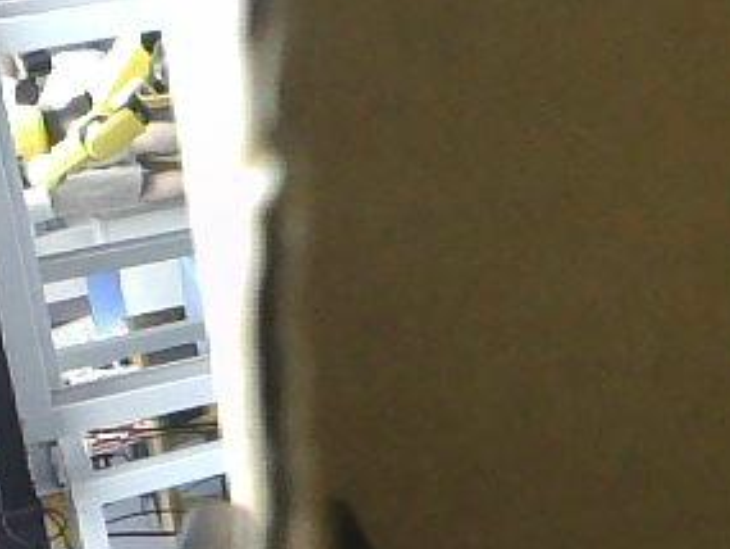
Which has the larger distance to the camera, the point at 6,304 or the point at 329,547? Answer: The point at 6,304.
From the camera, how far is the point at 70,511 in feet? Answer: Approx. 6.1 ft.
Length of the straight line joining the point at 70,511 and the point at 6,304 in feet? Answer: Approx. 1.2 ft.
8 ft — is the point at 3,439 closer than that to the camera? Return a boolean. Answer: True
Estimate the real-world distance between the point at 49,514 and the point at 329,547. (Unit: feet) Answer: Approx. 5.9 ft.
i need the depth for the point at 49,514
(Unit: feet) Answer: Approx. 6.0 ft.
